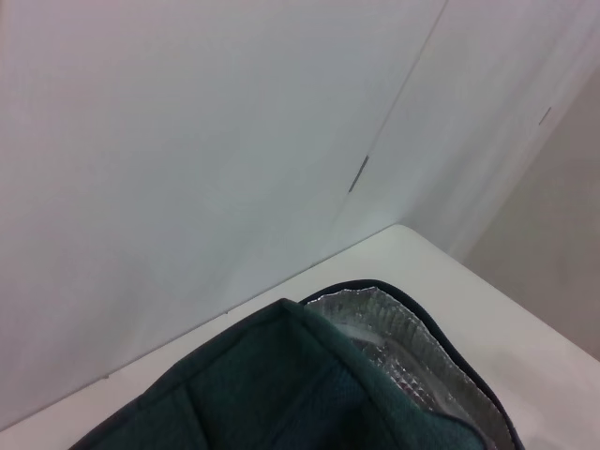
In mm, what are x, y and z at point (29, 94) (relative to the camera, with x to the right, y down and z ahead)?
(-106, -54, 231)

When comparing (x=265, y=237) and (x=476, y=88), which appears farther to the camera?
(x=476, y=88)

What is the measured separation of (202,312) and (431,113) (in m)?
0.328

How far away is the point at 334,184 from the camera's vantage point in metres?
0.540

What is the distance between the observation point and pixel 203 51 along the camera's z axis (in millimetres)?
291

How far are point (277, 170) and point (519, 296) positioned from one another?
1.428 metres

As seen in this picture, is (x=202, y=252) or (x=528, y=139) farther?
(x=528, y=139)

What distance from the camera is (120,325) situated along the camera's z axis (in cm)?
40.2

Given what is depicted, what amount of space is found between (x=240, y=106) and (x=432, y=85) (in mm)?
292

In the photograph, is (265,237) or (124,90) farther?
(265,237)

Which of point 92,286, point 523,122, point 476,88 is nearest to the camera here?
point 92,286

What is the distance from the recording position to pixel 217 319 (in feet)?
1.723

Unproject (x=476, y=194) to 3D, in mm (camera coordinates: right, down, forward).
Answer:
(374, -68, 1178)

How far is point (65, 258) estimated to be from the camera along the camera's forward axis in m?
0.310

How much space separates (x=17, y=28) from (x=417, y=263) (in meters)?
0.616

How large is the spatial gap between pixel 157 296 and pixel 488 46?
0.449 metres

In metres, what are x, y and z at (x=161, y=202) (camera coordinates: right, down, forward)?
(-0.080, -0.015, 0.345)

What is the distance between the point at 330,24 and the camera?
363mm

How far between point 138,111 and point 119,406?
23.6 centimetres

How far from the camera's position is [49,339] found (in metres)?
0.346

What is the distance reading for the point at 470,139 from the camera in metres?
0.828

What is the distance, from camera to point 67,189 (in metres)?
0.279

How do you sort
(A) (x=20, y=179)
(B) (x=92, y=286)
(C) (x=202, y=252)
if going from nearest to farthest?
(A) (x=20, y=179) < (B) (x=92, y=286) < (C) (x=202, y=252)
